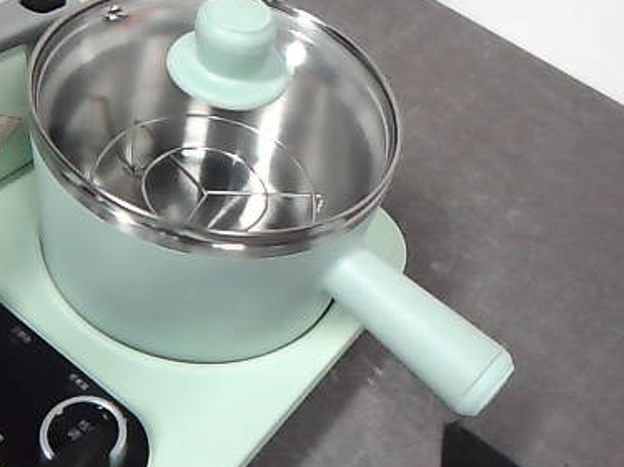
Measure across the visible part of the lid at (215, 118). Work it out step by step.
True size ~ 15.3 cm
Edges: (32, 106), (396, 130)
Size in the image = sqrt((396 - 32)**2 + (130 - 106)**2) = 365 px
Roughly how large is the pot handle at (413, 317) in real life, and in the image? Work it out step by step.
True size ~ 8.0 cm
Edges: (347, 255), (494, 394)
Size in the image = sqrt((494 - 347)**2 + (394 - 255)**2) = 202 px
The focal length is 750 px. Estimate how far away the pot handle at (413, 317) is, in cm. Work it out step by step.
Depth = focal length * true size / size in the image = 750 * 8.0 / 202 = 29.7 cm
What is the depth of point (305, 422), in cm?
39.5
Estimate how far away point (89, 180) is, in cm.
27.3
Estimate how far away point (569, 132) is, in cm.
59.8
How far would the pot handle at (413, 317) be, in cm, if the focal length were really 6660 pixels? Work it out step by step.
Depth = focal length * true size / size in the image = 6660 * 8.0 / 202 = 263.8 cm
